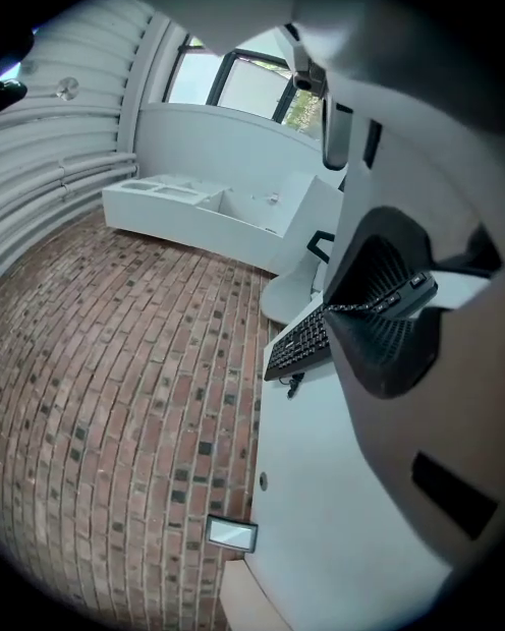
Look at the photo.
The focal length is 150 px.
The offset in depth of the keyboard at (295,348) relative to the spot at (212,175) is -950 millimetres.
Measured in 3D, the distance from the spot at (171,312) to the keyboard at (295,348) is 560 millimetres.
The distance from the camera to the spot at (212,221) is 750 millimetres.
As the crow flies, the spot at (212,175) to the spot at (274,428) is 2138 millimetres.
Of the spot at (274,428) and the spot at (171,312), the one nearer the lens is the spot at (274,428).
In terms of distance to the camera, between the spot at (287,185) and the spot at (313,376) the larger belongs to the spot at (287,185).
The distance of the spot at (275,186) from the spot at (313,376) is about 1837 millimetres.
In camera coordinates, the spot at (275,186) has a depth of 1355 millimetres.
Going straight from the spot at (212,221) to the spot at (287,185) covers 1212 millimetres.
